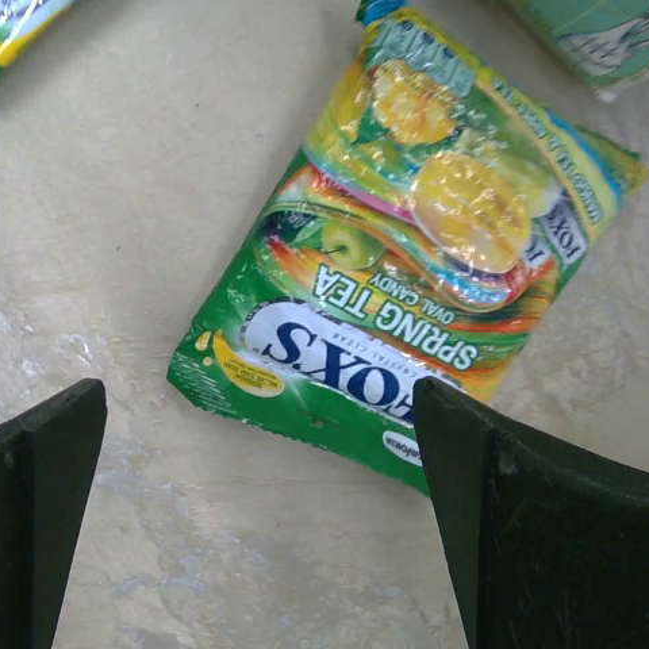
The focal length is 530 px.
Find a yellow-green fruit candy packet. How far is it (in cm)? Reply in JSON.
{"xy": [440, 203], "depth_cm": 18.5}
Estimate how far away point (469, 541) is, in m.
0.11
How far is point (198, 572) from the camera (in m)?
0.24
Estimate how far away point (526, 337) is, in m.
0.21
